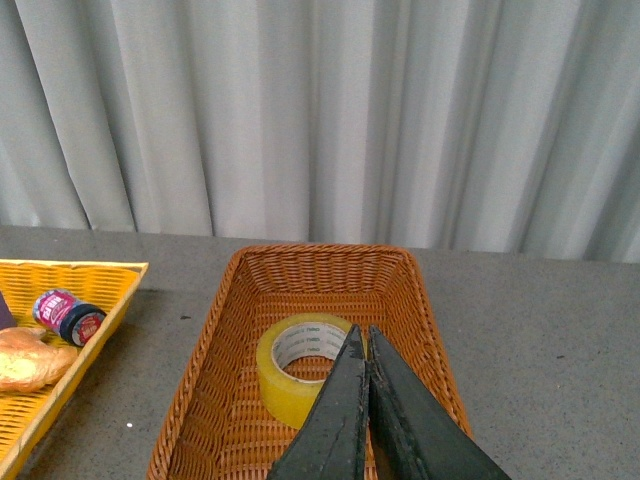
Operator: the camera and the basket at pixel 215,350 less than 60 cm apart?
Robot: yep
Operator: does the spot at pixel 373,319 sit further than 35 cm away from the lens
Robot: yep
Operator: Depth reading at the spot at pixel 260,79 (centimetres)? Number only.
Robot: 55.6
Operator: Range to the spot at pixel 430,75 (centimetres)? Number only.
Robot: 55.8
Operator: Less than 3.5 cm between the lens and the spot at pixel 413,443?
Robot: nope
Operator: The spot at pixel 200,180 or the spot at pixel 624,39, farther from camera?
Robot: spot at pixel 200,180
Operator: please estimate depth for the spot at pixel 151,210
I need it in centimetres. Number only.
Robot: 69.5
